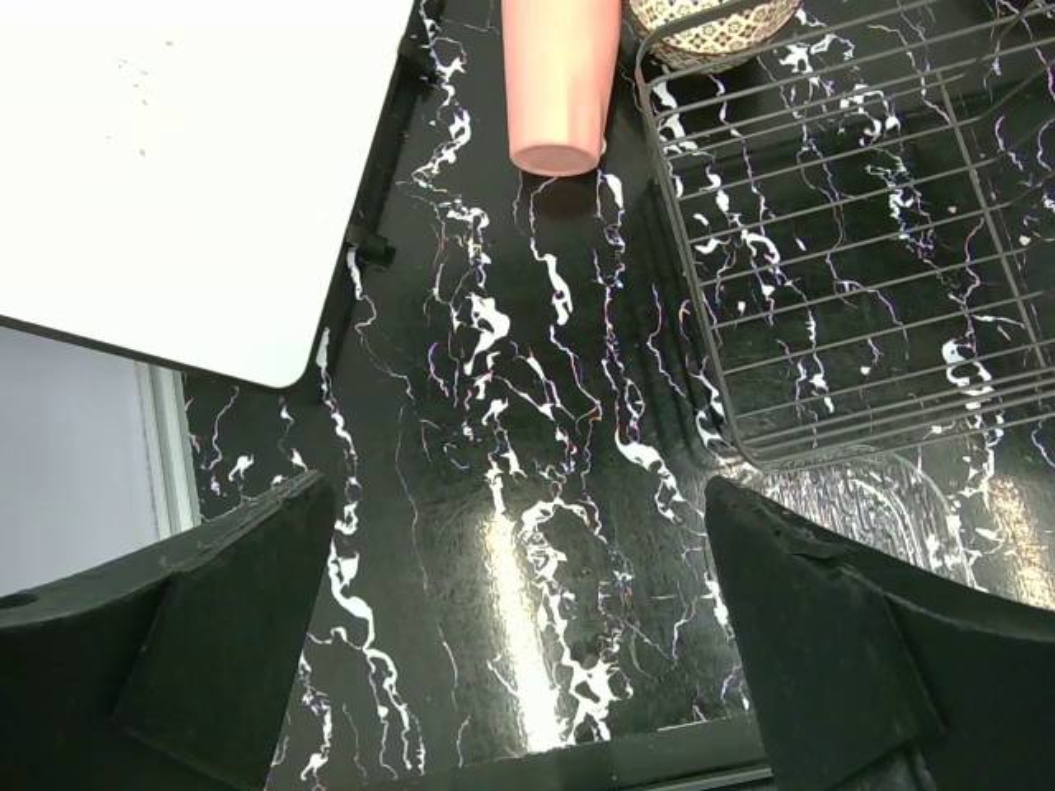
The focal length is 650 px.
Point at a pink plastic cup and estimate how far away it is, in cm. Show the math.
Pixel: (557, 42)
Endpoints: (506, 88), (610, 88)
Apparent span = 610 - 506 = 104 px
Real span ≈ 6.8 cm
Depth = focal length × real span / apparent span = 650 × 6.8 / 104 = 42.5 cm
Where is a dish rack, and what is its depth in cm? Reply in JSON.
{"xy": [854, 177], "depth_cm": 44.1}
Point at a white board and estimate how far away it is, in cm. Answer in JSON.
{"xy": [185, 140], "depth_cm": 36.9}
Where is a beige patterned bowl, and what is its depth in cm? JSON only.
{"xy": [749, 28], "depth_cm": 38.8}
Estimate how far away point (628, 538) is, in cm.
42.8
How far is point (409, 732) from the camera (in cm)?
42.8
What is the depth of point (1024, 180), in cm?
42.8
